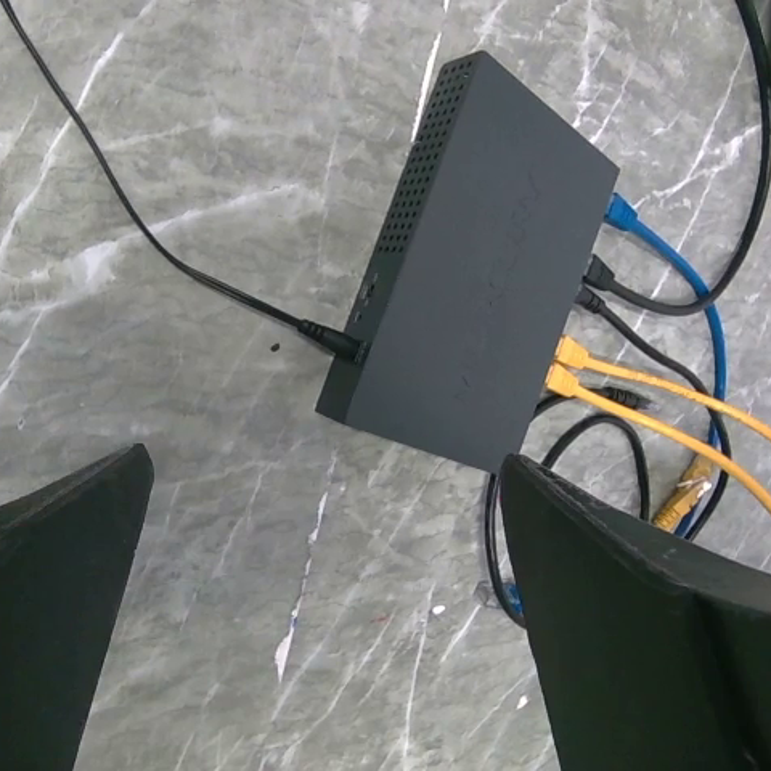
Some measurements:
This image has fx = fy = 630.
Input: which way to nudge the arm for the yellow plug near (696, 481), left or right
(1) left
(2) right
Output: 2
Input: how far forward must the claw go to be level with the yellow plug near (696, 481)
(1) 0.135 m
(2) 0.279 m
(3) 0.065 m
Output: 1
